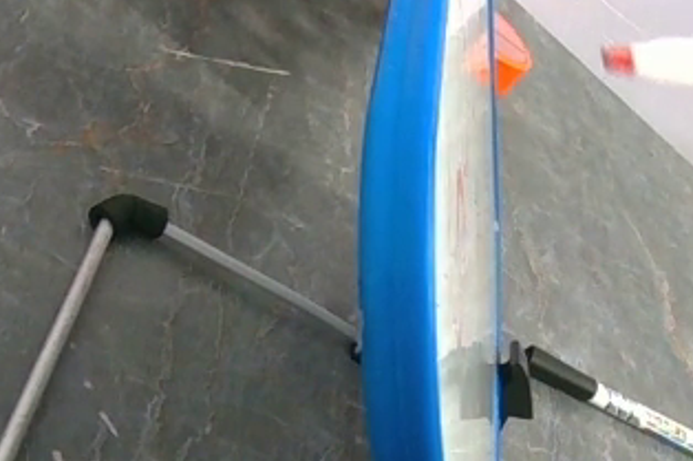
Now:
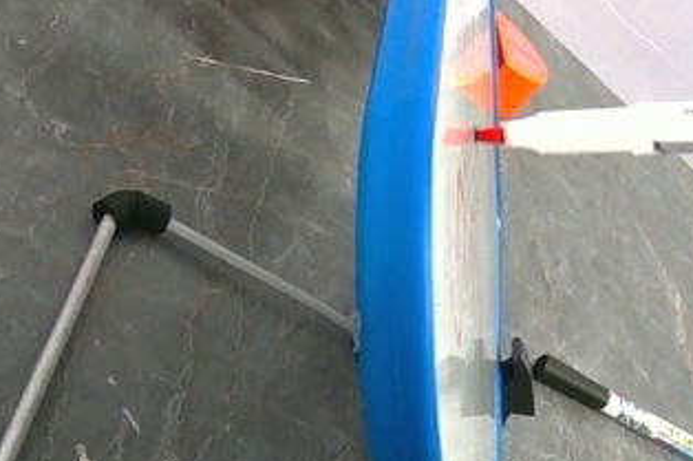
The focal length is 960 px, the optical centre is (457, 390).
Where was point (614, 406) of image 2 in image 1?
[602, 397]
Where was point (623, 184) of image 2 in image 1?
[609, 171]
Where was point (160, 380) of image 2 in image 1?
[137, 382]
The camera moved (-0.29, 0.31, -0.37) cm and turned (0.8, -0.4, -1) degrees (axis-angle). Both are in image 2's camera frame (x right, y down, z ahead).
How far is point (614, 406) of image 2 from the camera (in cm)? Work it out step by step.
In image 1: (602, 397)
Lens distortion: small
Without the rotation = (602, 397) rotated by (-0.8, 0.4, 1) degrees = (609, 413)
Disparity in y = 413 - 406 = 7 px, too small to triangulate
Depth by eye: about 44.6 cm
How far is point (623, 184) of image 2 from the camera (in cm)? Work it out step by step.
In image 1: (609, 171)
Lens distortion: small
Without the rotation = (609, 171) rotated by (-0.8, 0.4, 1) degrees = (619, 188)
Disparity in x = 619 - 623 = -4 px, too small to triangulate
Depth by eye: about 65.2 cm
